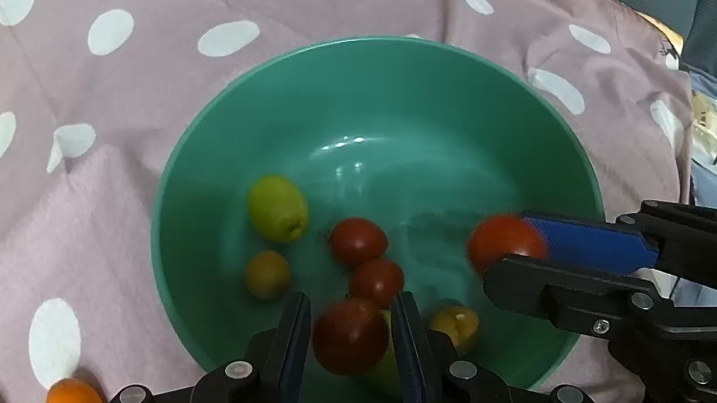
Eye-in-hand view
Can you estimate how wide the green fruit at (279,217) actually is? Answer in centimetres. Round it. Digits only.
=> 3
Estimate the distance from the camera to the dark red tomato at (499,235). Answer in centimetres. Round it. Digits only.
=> 11
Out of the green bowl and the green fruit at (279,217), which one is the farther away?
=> green bowl
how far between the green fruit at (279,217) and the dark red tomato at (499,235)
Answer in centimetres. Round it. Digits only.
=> 12
